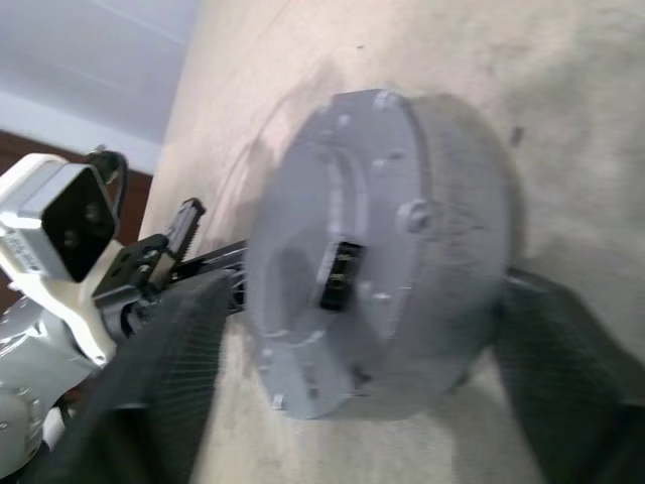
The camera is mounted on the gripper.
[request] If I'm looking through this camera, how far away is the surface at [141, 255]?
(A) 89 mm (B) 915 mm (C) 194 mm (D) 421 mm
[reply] C
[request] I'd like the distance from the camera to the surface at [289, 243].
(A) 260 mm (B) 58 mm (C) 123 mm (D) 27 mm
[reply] C
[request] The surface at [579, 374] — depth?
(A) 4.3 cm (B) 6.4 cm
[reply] B
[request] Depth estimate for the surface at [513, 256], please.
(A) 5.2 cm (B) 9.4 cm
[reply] B
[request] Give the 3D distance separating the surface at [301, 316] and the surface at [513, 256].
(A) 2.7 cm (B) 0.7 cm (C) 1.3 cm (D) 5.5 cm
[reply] D
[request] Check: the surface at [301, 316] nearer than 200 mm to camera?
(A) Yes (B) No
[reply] A
